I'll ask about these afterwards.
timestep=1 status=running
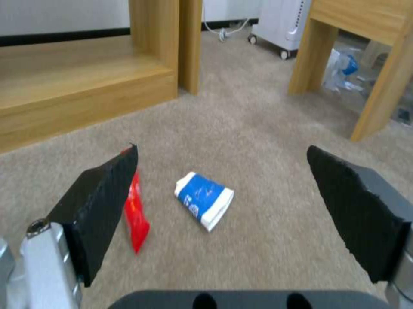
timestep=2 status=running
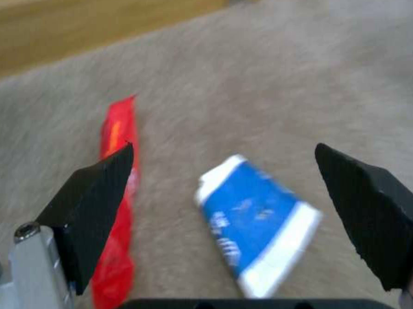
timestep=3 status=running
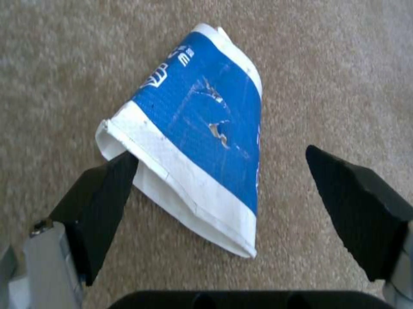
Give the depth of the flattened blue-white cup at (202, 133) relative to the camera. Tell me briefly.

Depth: 13.5cm.

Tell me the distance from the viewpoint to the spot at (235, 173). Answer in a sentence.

That's 14.0cm.

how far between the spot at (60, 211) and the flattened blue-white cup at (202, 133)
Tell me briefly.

8.3cm

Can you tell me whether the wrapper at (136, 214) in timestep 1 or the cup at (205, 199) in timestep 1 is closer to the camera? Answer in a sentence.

The wrapper is nearer.

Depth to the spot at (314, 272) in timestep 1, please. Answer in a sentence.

The depth is 40.6cm.

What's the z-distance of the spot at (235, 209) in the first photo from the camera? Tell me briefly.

48.6cm or so.

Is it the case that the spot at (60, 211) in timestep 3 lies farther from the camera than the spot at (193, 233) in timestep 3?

No

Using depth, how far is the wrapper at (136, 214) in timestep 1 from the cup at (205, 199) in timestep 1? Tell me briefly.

approx 14.9cm

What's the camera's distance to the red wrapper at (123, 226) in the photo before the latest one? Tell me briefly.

About 24.5cm.

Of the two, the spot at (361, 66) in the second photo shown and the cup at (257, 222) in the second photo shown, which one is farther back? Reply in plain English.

Looks like the spot at (361, 66) in the second photo shown.

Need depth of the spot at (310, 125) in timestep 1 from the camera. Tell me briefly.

Estimated at 77.9cm.

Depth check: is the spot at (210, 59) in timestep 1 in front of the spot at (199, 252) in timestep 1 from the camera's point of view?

No

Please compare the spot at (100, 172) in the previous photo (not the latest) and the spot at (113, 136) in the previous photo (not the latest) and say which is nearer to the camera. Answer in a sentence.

The spot at (100, 172) in the previous photo (not the latest) is nearer the lens.

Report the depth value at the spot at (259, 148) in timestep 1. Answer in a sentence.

I'd estimate 65.1cm.

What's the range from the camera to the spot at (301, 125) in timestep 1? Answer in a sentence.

The spot at (301, 125) in timestep 1 sits about 77.1cm away.

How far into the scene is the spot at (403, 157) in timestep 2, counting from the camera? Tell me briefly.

Somewhere near 30.0cm.

